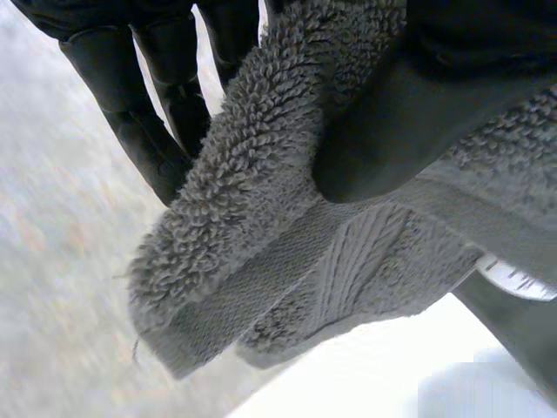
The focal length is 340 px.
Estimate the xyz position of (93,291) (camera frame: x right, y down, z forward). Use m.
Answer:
(-0.309, 0.132, 0.564)

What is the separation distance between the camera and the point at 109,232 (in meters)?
0.583

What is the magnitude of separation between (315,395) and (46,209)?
1.742ft

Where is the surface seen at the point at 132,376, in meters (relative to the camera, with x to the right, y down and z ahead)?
(-0.244, 0.275, 0.565)

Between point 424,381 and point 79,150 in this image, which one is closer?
point 424,381

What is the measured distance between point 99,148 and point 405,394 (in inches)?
24.41

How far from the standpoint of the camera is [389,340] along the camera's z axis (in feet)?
1.885

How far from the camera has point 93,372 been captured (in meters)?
0.548

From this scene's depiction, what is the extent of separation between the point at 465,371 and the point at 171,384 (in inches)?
18.09

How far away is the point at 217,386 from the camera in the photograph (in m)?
0.605

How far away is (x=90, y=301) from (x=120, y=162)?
0.242 metres

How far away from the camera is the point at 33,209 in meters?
0.553

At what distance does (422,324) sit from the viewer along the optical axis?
57.4cm

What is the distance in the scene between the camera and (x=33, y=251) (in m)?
0.545

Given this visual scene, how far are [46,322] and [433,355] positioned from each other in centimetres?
59.9

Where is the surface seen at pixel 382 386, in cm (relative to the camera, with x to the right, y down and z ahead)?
(14.9, 25.3, 49.1)

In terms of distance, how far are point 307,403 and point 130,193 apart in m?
0.457

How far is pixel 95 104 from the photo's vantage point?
60.6cm

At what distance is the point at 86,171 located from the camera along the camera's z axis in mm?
585

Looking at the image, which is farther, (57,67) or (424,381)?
(57,67)
